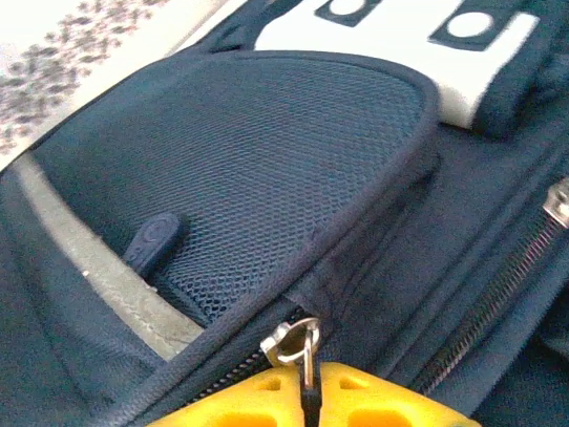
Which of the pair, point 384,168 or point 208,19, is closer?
point 384,168

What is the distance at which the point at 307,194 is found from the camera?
106 millimetres

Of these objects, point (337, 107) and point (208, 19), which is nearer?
point (337, 107)

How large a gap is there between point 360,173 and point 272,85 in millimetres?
54

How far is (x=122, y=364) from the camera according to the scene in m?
0.100

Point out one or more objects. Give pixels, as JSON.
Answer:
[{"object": "mesh side pocket", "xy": [272, 151]}]

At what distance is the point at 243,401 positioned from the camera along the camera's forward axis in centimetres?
7.2

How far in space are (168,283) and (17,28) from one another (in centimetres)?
58.4

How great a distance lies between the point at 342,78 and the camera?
13.2 centimetres

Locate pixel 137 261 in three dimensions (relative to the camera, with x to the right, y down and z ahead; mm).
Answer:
(-40, 13, 112)

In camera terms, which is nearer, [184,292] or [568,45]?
[184,292]

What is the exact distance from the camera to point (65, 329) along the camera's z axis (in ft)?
0.377

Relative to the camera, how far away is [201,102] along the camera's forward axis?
0.151 meters

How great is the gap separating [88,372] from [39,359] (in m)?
0.021

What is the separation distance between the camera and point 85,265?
0.401ft

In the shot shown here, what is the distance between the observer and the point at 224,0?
652mm

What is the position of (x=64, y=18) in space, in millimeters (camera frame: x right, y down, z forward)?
(-287, -255, 559)

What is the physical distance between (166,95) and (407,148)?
101 millimetres
